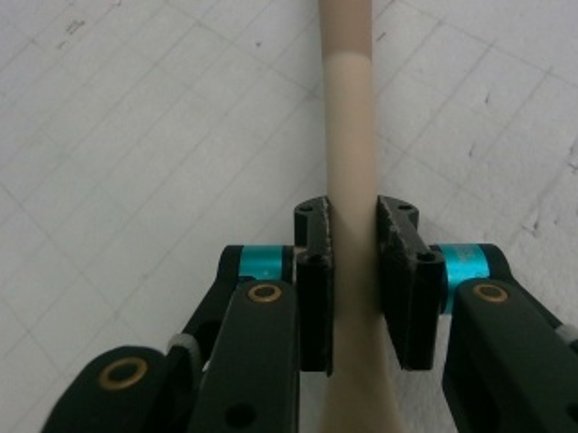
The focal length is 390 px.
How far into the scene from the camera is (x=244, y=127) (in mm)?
136

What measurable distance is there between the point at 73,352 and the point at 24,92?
0.107 meters

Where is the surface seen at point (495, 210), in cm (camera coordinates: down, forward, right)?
(-0.2, 11.0, 6.0)

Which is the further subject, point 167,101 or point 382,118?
point 167,101

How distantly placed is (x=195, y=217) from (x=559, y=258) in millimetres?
107

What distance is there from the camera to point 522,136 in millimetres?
114

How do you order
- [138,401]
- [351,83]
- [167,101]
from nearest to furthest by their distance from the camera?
[138,401] < [351,83] < [167,101]

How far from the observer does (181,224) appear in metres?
0.130

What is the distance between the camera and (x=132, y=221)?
134 mm

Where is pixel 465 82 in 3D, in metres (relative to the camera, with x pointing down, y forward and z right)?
(-0.044, 0.124, 0.057)

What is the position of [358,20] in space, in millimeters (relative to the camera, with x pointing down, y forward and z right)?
(-52, 103, 19)

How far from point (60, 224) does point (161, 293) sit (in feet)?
0.156

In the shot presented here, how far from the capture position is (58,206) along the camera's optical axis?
0.467ft

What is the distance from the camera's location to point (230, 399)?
4.6 cm

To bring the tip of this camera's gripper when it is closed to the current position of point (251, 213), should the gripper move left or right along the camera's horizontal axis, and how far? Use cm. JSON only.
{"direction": "left", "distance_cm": 2.7}

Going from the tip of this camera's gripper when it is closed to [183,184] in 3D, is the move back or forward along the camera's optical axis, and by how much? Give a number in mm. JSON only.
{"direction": "forward", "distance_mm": 22}

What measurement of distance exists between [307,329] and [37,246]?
0.368ft

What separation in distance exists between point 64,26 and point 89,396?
0.173 m

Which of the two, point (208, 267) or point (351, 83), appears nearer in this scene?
point (351, 83)

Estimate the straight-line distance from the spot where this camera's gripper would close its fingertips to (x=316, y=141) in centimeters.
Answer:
3.6

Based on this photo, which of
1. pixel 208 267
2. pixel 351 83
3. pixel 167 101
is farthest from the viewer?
pixel 167 101

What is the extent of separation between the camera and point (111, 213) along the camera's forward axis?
137 mm

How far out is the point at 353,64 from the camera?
3.92 inches

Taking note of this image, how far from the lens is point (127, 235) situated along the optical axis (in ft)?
0.435

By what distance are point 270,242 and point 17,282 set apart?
0.088m

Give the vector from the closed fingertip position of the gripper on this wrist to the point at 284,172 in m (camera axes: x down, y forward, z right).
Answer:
(-0.021, 0.016, -0.017)

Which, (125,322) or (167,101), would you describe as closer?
(125,322)
